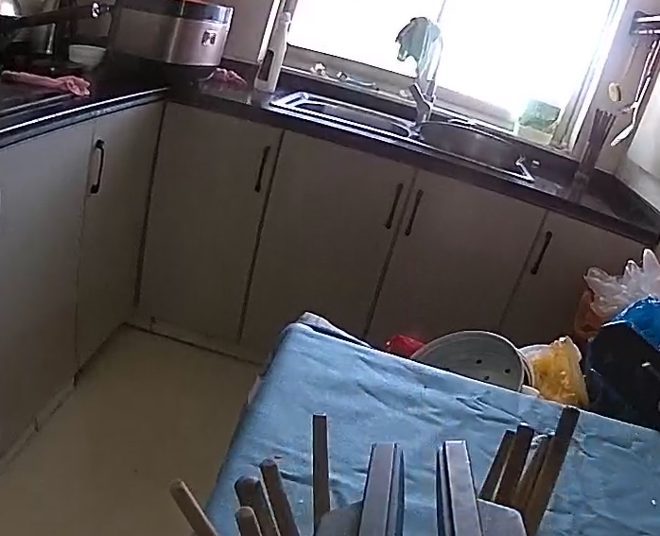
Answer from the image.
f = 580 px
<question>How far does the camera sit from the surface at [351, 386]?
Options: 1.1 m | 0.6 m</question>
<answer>0.6 m</answer>
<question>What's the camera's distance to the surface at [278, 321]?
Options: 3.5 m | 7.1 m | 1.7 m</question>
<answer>1.7 m</answer>
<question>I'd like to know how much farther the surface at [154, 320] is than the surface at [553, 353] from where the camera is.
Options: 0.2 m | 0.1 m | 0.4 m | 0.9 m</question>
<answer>0.9 m</answer>
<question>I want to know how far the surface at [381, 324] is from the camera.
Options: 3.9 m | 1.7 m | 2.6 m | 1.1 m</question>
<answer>1.7 m</answer>
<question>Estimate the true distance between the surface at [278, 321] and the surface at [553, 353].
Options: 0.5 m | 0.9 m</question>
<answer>0.9 m</answer>
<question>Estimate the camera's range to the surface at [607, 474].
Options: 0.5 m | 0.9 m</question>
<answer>0.5 m</answer>
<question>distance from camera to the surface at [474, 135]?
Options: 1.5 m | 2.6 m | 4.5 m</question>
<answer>1.5 m</answer>
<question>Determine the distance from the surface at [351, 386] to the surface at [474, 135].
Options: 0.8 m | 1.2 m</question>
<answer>1.2 m</answer>
